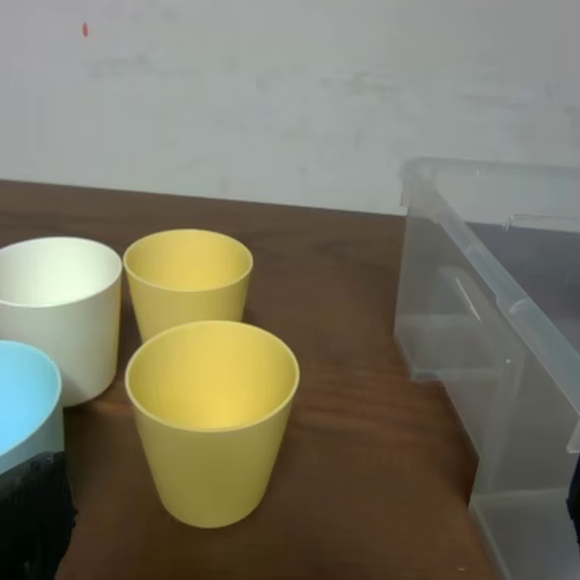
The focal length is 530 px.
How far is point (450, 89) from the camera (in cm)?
54.0
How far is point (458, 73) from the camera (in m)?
0.532
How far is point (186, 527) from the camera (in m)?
0.260
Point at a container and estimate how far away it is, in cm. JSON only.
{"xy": [535, 240], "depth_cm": 40.8}
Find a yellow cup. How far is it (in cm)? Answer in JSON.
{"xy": [213, 372], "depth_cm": 27.3}
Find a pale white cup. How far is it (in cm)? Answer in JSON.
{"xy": [47, 279], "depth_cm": 32.5}
